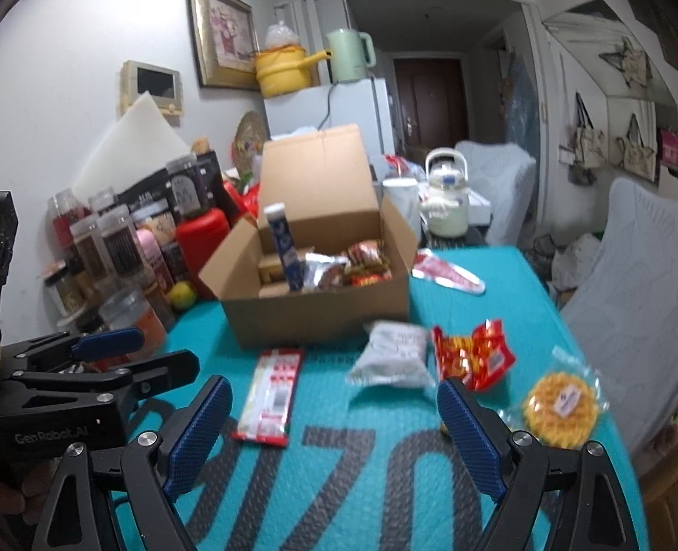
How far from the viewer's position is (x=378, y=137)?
3.489 feet

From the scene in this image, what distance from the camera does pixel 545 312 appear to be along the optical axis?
32.8cm

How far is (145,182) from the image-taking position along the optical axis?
468mm

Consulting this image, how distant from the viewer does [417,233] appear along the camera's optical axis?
2.040 feet

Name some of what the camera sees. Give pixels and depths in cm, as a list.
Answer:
- red-and-white flat packet [273,398]: 28.3 cm
- red-and-white wrapper [449,272]: 45.0 cm
- grey-white pouch [392,356]: 27.3 cm
- red snack bag [471,356]: 26.8 cm
- white kettle [443,202]: 55.9 cm
- open cardboard box [317,314]: 33.8 cm

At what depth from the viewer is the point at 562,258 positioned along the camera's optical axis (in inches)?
51.16

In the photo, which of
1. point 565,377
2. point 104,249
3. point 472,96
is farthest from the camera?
point 472,96

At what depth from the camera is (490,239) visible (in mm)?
659

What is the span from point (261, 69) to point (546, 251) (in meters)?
1.81

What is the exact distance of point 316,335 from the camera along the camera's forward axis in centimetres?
35.8

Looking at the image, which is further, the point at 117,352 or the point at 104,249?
the point at 104,249

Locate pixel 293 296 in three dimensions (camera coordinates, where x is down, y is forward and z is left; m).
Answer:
(0.024, 0.322, 0.051)

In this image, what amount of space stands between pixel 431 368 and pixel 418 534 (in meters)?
0.18

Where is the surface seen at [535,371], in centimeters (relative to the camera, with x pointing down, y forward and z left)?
(10.4, 25.8, -22.6)

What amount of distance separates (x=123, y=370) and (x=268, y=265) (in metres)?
0.41

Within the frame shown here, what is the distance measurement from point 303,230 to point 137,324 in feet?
1.10

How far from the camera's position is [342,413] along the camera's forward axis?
268 mm
